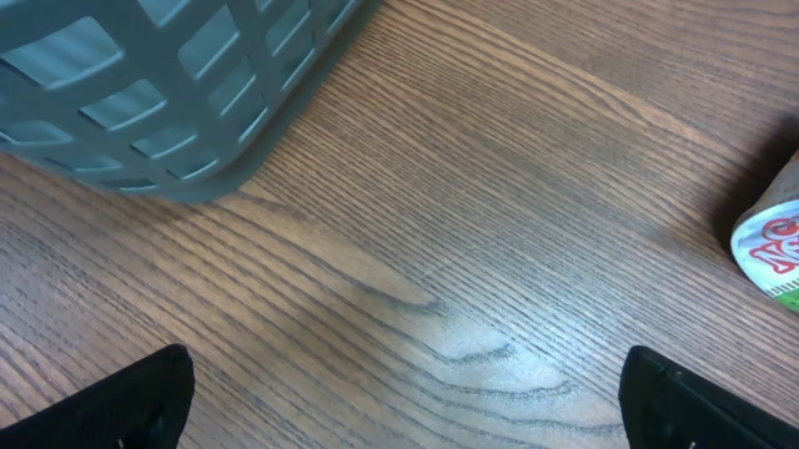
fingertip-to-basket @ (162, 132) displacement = 81 mm left, then 40 mm up, then 67 mm forward
